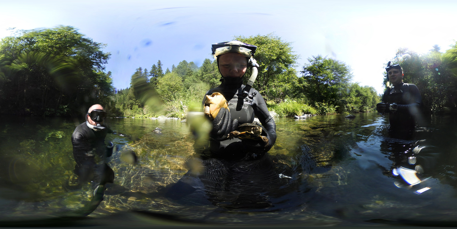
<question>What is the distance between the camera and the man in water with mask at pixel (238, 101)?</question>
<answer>1385 millimeters from the camera.</answer>
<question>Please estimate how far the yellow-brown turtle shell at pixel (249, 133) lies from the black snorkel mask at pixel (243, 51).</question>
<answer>About 506 millimeters.</answer>
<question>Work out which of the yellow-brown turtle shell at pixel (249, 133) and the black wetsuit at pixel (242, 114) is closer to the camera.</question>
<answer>The yellow-brown turtle shell is nearer.</answer>
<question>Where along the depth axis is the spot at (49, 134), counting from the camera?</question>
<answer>Its depth is about 1052 millimeters.</answer>
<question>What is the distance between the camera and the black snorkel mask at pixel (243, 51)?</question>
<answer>Somewhere near 1231 millimeters.</answer>
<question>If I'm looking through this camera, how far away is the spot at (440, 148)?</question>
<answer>Approximately 1049 millimeters.</answer>
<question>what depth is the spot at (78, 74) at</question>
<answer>About 986 millimeters from the camera.</answer>
